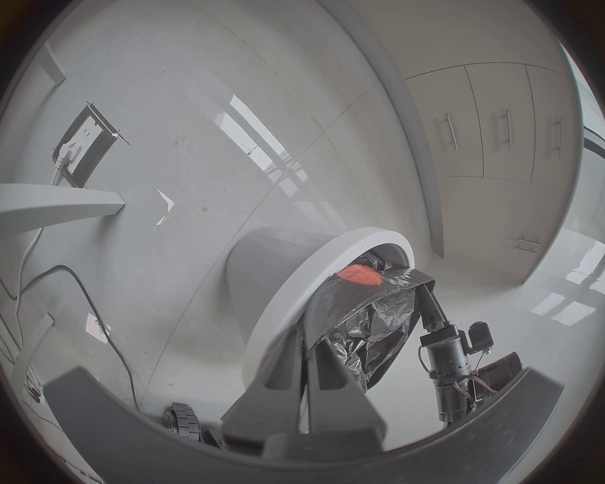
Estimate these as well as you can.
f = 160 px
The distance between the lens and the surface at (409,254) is 5.4 inches.
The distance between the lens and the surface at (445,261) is 40.2 inches.
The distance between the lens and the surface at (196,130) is 8.5 inches.
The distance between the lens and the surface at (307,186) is 14.3 inches.
